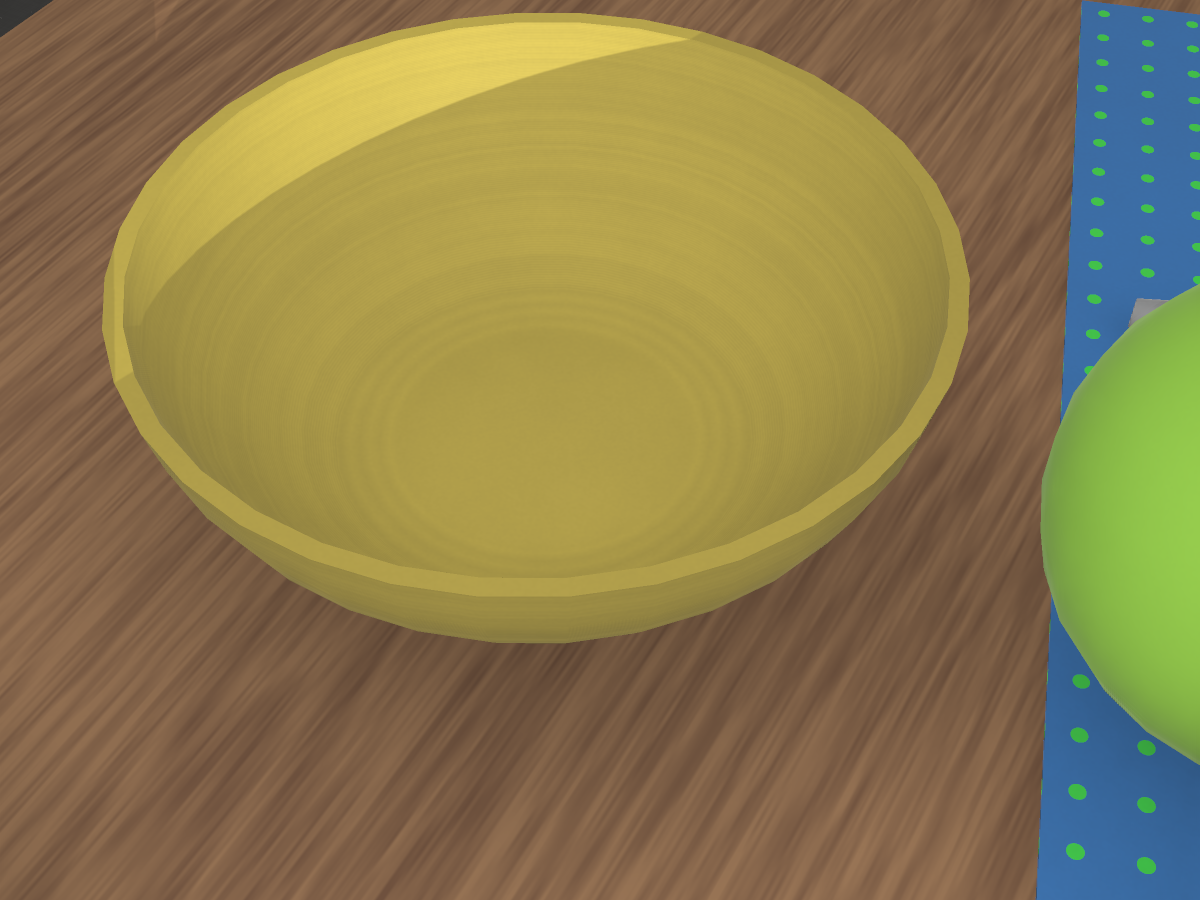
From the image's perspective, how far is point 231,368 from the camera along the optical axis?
0.27 metres

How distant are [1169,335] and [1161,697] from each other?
0.156 ft

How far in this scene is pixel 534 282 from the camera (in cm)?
30.1

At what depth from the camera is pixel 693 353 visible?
0.29 m

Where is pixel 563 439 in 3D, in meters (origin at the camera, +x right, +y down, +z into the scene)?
(-0.006, -0.002, 0.277)

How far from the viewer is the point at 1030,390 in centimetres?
29.0

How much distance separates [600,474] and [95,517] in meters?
0.09

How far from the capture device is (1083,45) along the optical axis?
14.19 inches

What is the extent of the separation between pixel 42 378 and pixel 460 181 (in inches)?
3.31

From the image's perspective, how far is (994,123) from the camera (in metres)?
0.34

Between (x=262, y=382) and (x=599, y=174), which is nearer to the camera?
(x=262, y=382)

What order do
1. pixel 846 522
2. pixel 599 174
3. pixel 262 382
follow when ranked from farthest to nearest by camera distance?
pixel 599 174, pixel 262 382, pixel 846 522

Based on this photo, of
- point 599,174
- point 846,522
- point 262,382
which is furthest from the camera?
point 599,174

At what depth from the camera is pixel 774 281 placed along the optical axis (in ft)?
0.94

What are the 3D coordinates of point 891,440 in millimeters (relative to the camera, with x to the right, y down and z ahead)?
(40, -1, 222)

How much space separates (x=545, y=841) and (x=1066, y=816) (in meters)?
0.07

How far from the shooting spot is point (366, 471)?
0.890 feet

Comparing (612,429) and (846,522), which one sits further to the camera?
(612,429)

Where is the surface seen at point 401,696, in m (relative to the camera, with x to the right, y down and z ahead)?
(-0.030, 0.038, 0.247)

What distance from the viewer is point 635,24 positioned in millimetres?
289

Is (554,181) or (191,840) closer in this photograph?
(191,840)

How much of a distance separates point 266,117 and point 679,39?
2.90 inches

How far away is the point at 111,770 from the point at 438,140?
5.00 inches
